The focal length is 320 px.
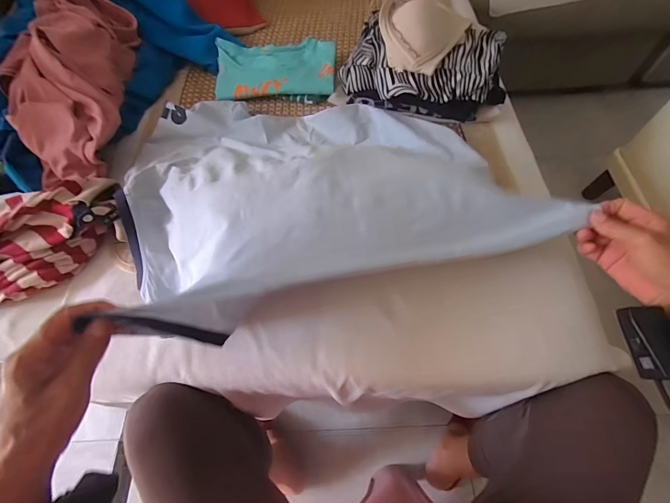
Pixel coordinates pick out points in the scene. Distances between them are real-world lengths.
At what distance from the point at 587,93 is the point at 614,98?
0.11 metres

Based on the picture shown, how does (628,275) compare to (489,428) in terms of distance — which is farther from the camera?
(489,428)

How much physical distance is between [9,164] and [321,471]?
2.684 feet

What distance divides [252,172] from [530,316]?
0.40 metres

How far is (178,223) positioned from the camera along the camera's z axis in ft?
1.41

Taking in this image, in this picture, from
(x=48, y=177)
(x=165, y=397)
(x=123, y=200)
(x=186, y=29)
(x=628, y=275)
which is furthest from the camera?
(x=186, y=29)

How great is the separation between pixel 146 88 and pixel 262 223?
0.49 meters

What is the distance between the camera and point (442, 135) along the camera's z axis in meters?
0.52

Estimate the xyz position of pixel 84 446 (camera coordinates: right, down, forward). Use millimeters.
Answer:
(-589, 458, 762)

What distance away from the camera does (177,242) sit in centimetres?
43.1

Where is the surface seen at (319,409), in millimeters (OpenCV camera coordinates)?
(-35, 368, 754)

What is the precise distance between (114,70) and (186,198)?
386mm

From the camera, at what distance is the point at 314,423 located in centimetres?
74.0

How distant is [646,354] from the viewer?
0.32 m

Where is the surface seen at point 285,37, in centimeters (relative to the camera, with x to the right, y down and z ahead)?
(-11.3, -49.3, 74.6)

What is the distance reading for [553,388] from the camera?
16.89 inches

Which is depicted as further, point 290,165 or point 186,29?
point 186,29

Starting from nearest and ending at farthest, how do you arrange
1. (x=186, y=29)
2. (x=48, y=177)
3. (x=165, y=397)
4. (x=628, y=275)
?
(x=628, y=275), (x=165, y=397), (x=48, y=177), (x=186, y=29)

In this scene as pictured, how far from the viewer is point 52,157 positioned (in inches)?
20.10

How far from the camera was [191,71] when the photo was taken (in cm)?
69.2

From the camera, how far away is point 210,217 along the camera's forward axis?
39.1 cm

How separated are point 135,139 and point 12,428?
513 mm
